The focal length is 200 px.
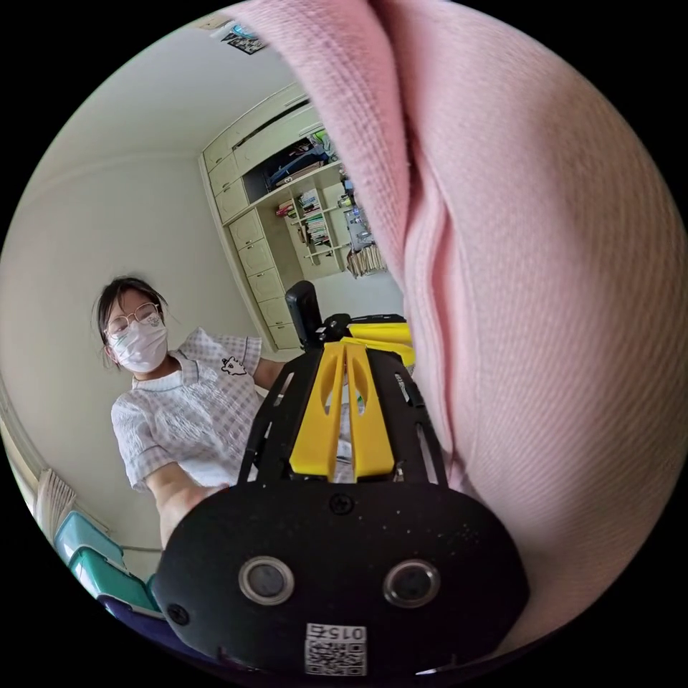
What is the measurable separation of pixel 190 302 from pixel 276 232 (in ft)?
4.900

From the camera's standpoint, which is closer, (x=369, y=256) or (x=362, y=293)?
(x=369, y=256)

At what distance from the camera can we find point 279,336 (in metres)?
3.204

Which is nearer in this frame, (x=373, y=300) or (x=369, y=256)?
(x=369, y=256)

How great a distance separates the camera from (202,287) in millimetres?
2187

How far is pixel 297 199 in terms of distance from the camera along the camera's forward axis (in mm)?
2223

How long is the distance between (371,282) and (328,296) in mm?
768

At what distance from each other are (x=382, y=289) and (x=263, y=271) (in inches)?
68.59

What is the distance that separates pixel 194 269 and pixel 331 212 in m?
1.962

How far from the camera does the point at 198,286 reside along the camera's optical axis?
83.98 inches

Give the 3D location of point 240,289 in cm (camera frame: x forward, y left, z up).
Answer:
(271.2, 162.3, 90.0)

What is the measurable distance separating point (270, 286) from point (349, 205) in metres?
1.549

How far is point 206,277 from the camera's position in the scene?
221.2 centimetres

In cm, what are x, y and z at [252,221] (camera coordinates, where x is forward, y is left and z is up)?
(219.8, 127.1, 169.5)

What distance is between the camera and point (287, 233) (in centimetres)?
262.1

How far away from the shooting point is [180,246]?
179.9cm

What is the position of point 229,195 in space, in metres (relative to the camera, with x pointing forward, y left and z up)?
(1.909, 1.551, 2.015)

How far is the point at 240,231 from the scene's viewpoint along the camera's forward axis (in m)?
2.328

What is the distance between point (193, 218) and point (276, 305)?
1.771m

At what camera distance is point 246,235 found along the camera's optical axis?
2344 millimetres
